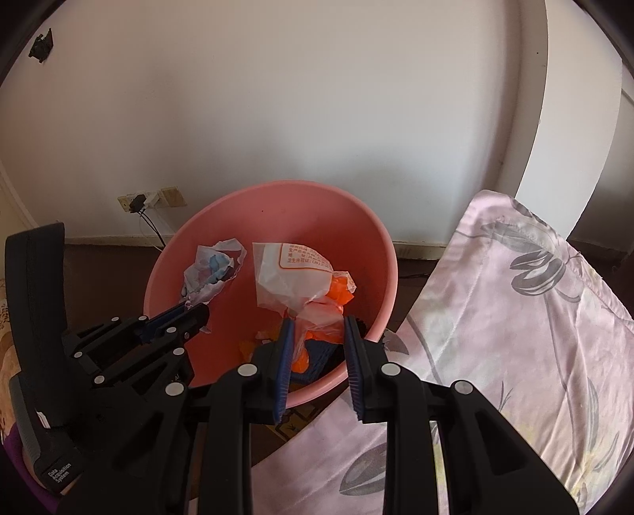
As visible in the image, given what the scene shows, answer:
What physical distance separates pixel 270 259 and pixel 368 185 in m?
0.540

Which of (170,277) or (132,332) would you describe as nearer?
(132,332)

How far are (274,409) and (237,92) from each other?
61.4 cm

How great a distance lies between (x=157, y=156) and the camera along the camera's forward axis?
62.0 centimetres

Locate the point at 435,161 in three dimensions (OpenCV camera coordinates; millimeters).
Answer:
(287, -244, 513)

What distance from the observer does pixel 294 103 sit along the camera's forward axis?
46.6cm

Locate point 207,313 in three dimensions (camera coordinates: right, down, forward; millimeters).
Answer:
(-90, 42, 180)

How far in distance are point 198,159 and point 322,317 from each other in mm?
701

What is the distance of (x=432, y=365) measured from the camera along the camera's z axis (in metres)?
0.148

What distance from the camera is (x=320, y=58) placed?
1.221 feet

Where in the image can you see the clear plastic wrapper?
[293,277]

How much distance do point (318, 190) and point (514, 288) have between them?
21.9cm

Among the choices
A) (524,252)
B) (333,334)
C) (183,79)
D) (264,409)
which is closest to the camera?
(264,409)

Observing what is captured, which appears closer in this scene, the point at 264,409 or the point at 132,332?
the point at 264,409

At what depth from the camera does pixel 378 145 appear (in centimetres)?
51.9

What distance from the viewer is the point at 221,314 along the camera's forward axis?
0.296m

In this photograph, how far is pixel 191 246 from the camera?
0.241 meters

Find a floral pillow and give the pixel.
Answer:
(515, 317)

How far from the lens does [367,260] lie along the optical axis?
22.9cm
